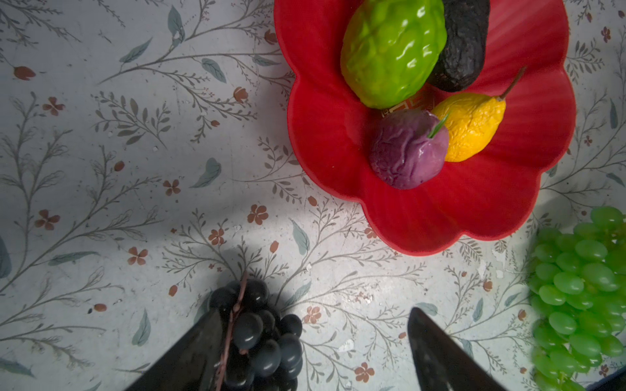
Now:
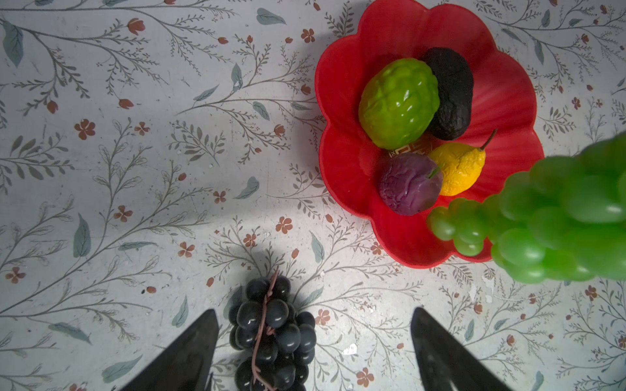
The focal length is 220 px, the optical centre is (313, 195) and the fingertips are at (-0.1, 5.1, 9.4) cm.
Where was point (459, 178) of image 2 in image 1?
[471, 139]
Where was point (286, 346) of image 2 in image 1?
[262, 369]
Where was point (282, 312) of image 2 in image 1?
[254, 330]
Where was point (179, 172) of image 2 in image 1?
[115, 161]
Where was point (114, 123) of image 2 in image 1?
[13, 101]
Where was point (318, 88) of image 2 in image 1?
[281, 30]
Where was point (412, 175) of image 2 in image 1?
[409, 137]
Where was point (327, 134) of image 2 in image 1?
[297, 93]
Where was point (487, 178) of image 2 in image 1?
[504, 136]
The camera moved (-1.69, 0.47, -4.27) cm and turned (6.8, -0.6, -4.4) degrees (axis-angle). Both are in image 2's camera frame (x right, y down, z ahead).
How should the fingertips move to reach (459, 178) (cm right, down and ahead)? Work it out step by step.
In image 1: (471, 139)
Lens distortion: small
With the camera's turn undone = (471, 139) rotated by (-6.8, 0.6, 4.4) degrees = (474, 178)
Disparity in x = 474 - 459 = 15 px
Pixels from centre = 474 - 313 = 161 px
Depth = (focal length × move right - pixels from centre × move ahead) / disparity = (220 × (-1.69) - 161 × (-4.27)) / 15 = (-371.8 - (-687.47)) / 15 = 315.67 / 15 = 21.0 cm
Right of the camera = (x - centre x) × depth / focal length = (459 - 313) × 21.0 / 220 = 13.9 cm
Down from the camera = (y - centre y) × depth / focal length = (178 - 195) × 21.0 / 220 = -1.6 cm
Offset = (right, down, depth) - fingertips = (13.9, -1.6, 21.0) - (-0.1, 5.1, 9.4) = (14.0, -6.7, 11.6) cm
Between the fingers? no
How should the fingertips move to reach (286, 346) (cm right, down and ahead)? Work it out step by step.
In image 1: (262, 369)
Lens distortion: small
With the camera's turn undone = (262, 369) rotated by (-6.8, 0.6, 4.4) degrees = (243, 410)
Disparity in y = 410 - 346 = 64 px
Pixels from centre = 410 - 195 = 215 px
Depth = (focal length × move down - pixels from centre × move ahead) / disparity = (220 × 0.47 - 215 × (-4.27)) / 64 = (103.4 - (-918.05)) / 64 = 1021.45 / 64 = 16.0 cm
Right of the camera ≈ -2.0 cm
Down from the camera ≈ 10.3 cm
Offset = (right, down, depth) - fingertips = (-2.0, 10.3, 16.0) - (-0.1, 5.1, 9.4) = (-1.9, 5.2, 6.6) cm
Between the fingers? no
